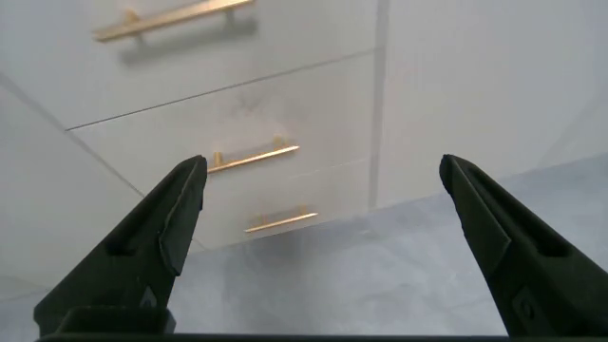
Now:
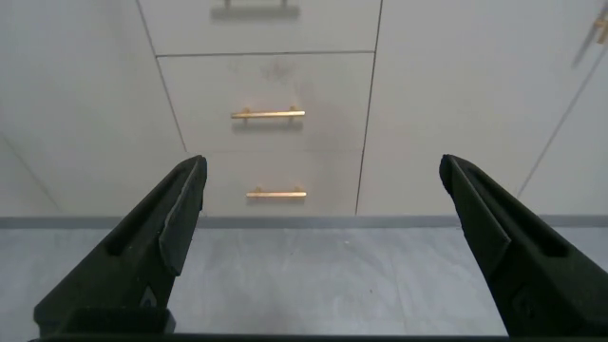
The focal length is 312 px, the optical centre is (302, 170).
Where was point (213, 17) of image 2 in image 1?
[125, 62]
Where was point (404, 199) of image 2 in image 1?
[423, 183]
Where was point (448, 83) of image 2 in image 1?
[479, 59]
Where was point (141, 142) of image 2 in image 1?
[98, 215]
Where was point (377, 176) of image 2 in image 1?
[392, 172]
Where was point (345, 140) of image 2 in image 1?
[350, 151]
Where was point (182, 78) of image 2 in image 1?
[119, 144]
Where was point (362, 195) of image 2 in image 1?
[376, 192]
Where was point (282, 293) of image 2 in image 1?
[312, 314]
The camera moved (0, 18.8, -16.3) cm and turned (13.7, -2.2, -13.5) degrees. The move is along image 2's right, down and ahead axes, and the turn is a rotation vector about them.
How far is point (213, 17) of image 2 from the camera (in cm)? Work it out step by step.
In image 1: (125, 62)
Lens distortion: small
Corrected for the turn = (125, 62) rotated by (-13.7, 2.2, 13.5) degrees = (170, 108)
Parallax in y = 108 - 17 = 91 px
Pixels from centre = 108 - 170 = -62 px
Depth = (focal length * move down - pixels from centre * move ahead) / parallax = (312 * 18.8 - (-62) * (-16.3)) / 91 = (5865.6 - 1010.6) / 91 = 4855 / 91 = 53.4 cm
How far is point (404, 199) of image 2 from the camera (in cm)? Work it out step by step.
In image 1: (423, 183)
Lens distortion: small
Corrected for the turn = (423, 183) rotated by (-13.7, 2.2, 13.5) degrees = (428, 292)
Parallax in y = 292 - 199 = 93 px
Pixels from centre = 292 - 170 = 122 px
Depth = (focal length * move down - pixels from centre * move ahead) / parallax = (312 * 18.8 - 122 * (-16.3)) / 93 = (5865.6 - (-1988.6)) / 93 = 7854.2 / 93 = 84.5 cm
